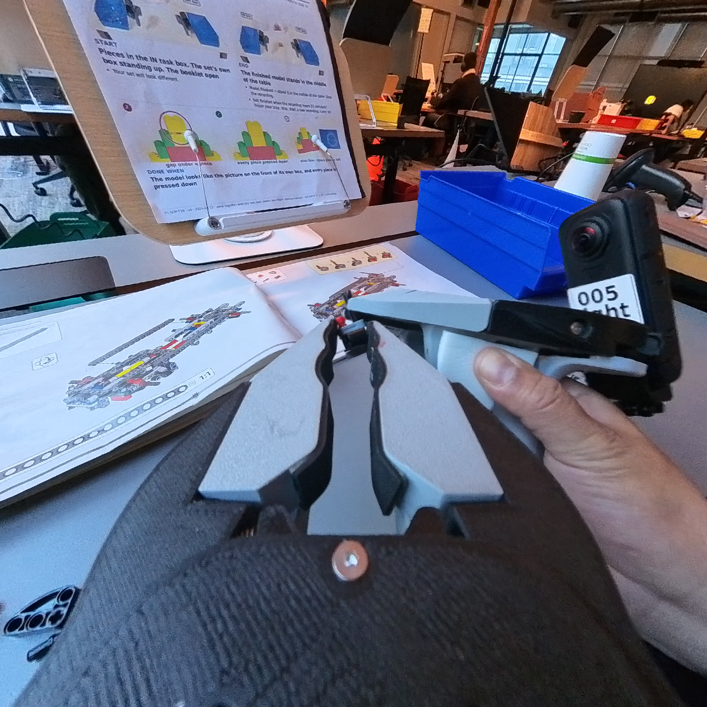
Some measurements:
| distance camera to point (161, 651) | 4.1 centimetres. |
| distance camera to point (642, 585) | 11.9 centimetres. |
| distance camera to point (395, 234) | 56.8 centimetres. |
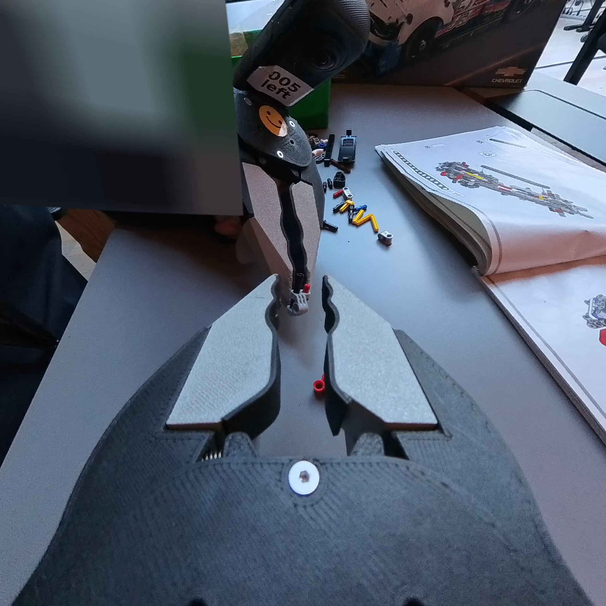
| distance camera to point (205, 291) | 24.0 centimetres. |
| distance camera to point (315, 198) | 21.1 centimetres. |
| distance camera to point (423, 60) | 49.0 centimetres. |
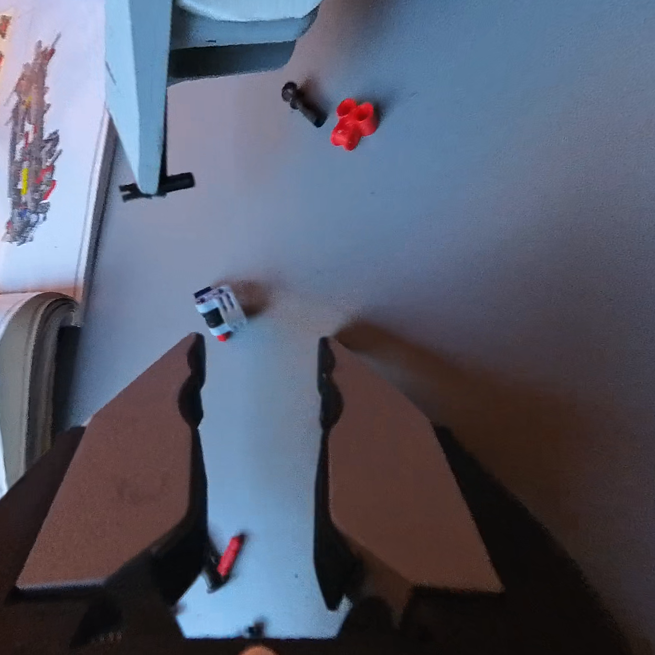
| distance camera to point (480, 245) | 14.7 centimetres. |
| distance camera to point (158, 558) | 5.9 centimetres. |
| distance camera to point (364, 400) | 10.3 centimetres. |
